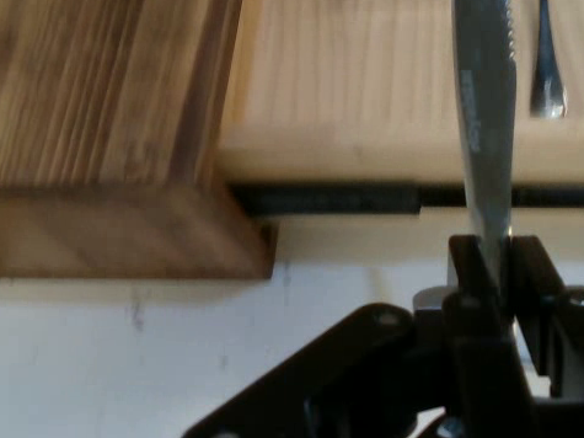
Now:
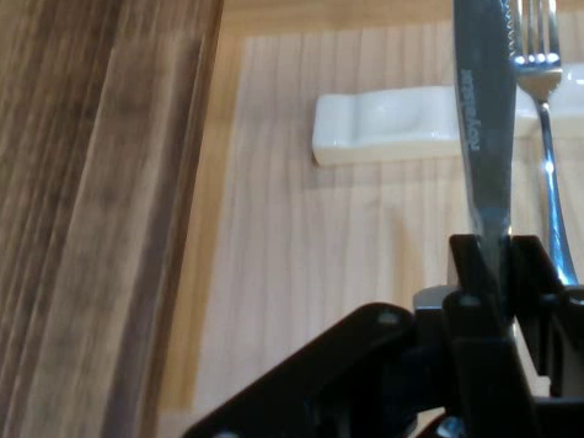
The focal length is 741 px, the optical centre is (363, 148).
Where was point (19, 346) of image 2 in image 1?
[109, 66]
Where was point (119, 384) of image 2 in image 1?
[193, 90]
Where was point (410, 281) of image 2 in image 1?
[419, 80]
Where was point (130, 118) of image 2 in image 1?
out of view
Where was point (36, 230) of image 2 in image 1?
out of view
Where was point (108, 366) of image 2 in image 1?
[184, 78]
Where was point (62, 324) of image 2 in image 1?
[144, 51]
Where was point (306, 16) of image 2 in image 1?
out of view
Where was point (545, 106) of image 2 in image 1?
out of view
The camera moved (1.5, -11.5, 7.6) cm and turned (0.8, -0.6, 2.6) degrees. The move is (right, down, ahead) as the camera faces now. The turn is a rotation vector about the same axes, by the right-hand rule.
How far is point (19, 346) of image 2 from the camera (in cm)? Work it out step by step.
In image 1: (109, 66)
Lens distortion: small
Without the rotation = (109, 66) rotated by (-0.8, 0.6, -2.6) degrees = (115, 88)
Parallax in y = 88 - 346 = -258 px
Pixels from centre = 88 - 148 = -60 px
Depth = (focal length · move down - pixels from centre · move ahead) / parallax = (741 · (-11.5) - (-60) · 7.6) / (-258) = (-8521.5 - (-456)) / (-258) = -8065.5 / (-258) = 31.3 cm
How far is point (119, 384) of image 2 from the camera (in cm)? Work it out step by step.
In image 1: (193, 90)
Lens distortion: small
Without the rotation = (193, 90) rotated by (-0.8, 0.6, -2.6) degrees = (199, 108)
Parallax in y = 108 - 384 = -276 px
Pixels from centre = 108 - 148 = -40 px
Depth = (focal length · move down - pixels from centre · move ahead) / parallax = (741 · (-11.5) - (-40) · 7.6) / (-276) = (-8521.5 - (-304)) / (-276) = -8217.5 / (-276) = 29.8 cm
